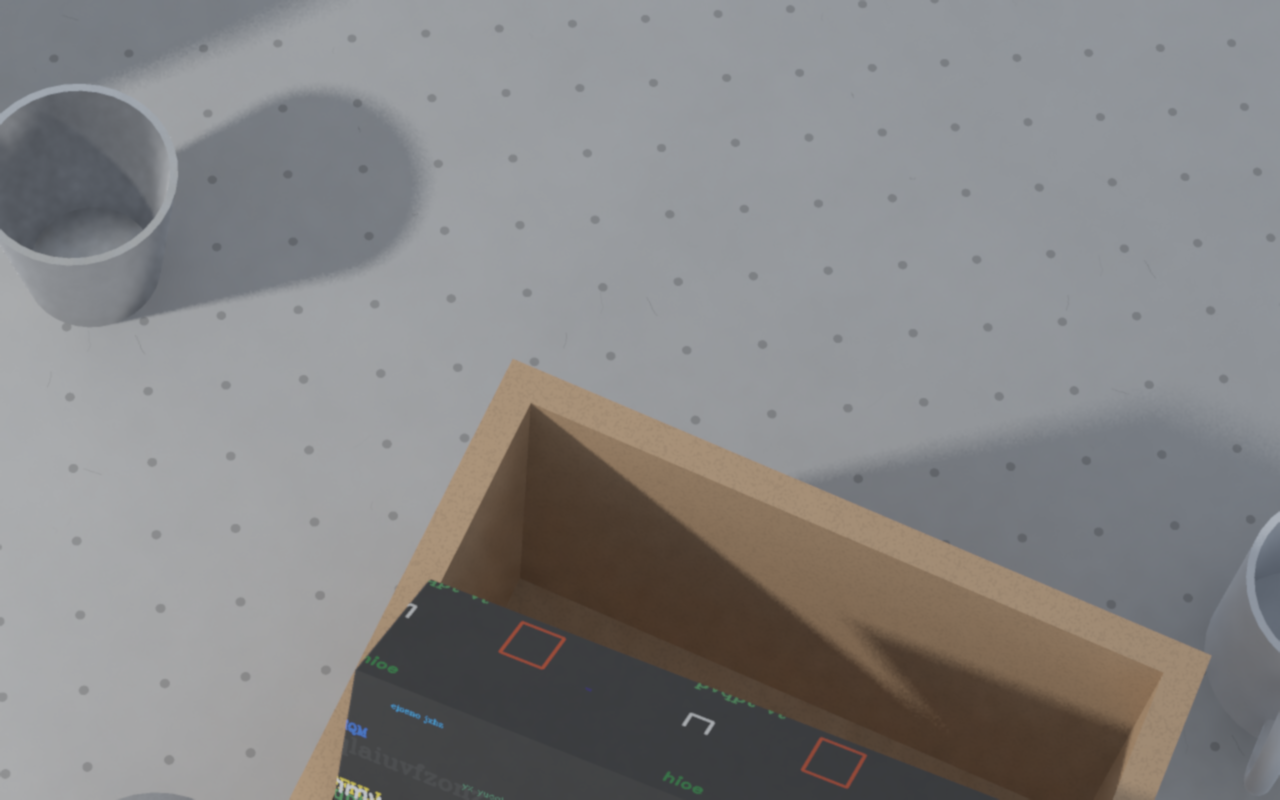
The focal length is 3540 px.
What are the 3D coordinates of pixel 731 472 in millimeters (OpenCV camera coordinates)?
(31, 25, 1216)

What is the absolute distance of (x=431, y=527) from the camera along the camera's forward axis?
120.2 centimetres

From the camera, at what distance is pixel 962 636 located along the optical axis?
1241 mm

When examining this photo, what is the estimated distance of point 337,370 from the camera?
1411mm

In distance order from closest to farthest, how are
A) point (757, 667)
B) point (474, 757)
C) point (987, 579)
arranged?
point (474, 757)
point (987, 579)
point (757, 667)

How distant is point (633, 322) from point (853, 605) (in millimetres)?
213

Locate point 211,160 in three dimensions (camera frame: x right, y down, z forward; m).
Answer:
(-0.175, -0.098, 1.446)

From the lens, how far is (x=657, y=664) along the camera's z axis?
1364 millimetres

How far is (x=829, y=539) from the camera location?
1216 mm

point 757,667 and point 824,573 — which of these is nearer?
point 824,573

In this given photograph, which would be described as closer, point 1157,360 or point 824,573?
point 824,573

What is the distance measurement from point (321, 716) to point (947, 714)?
0.239 metres

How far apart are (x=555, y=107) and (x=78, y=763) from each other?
338 millimetres

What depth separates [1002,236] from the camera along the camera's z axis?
4.761 feet

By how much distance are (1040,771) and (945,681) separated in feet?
0.212

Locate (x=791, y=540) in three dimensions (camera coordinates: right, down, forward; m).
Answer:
(0.053, 0.049, 1.231)

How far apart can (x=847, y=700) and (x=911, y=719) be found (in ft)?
0.087

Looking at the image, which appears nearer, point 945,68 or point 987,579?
point 987,579

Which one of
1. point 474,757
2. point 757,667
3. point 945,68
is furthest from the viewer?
point 945,68

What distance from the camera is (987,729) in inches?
51.43

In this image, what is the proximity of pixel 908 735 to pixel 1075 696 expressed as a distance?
115 mm

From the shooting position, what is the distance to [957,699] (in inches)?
50.92

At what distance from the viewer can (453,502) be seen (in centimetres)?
120.6
